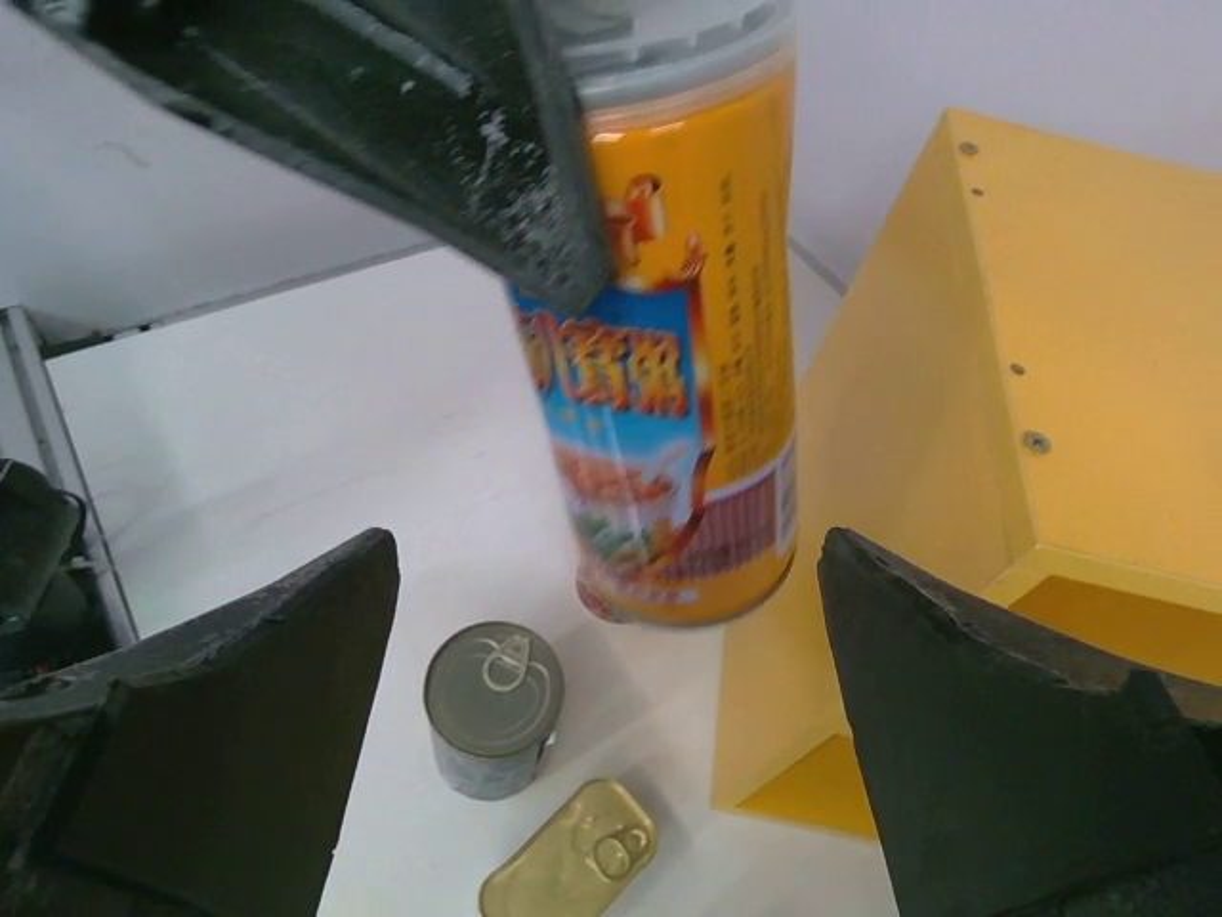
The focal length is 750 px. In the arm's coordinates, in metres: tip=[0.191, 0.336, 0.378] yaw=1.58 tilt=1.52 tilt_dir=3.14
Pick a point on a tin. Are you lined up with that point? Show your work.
Tin: pixel (493, 682)
Spot straight below the gripper: (518, 847)
Error right in the image ≈ -0.022 m
Error up in the image ≈ 0.064 m
Image right, in the arm's axes = (cos(yaw), sin(yaw)) = (cos(1.58), sin(1.58)) = (-0.009, 1.000)
Image up, in the arm's axes = (-sin(yaw), cos(yaw)) = (-1.000, -0.009)
Move = error right × image right + error up × image up = -0.022 × (-0.009, 1.000) + 0.064 × (-1.000, -0.009) = (-0.064, -0.023) m
New position = tip + move = (0.191, 0.336) + (-0.064, -0.023) = (0.127, 0.313) m
Length of the move = √((-0.064)² + (-0.023)²) = 0.068 m
Lined up (within 0.02 m)? 0.068 ≥ 0.02, so no
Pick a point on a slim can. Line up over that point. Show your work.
Slim can: pixel (663, 386)
Spot straight below the gripper: (518, 847)
Error right in the image ≈ 0.009 m
Error up in the image ≈ 0.026 m
Image right, in the arm's axes = (cos(yaw), sin(yaw)) = (cos(1.58), sin(1.58)) = (-0.009, 1.000)
Image up, in the arm's axes = (-sin(yaw), cos(yaw)) = (-1.000, -0.009)
Move = error right × image right + error up × image up = 0.009 × (-0.009, 1.000) + 0.026 × (-1.000, -0.009) = (-0.026, 0.009) m
New position = tip + move = (0.191, 0.336) + (-0.026, 0.009) = (0.165, 0.345) m
Length of the move = √((-0.026)² + 0.009²) = 0.028 m
Lined up before moving (within 0.02 m)? 0.028 ≥ 0.02, so no
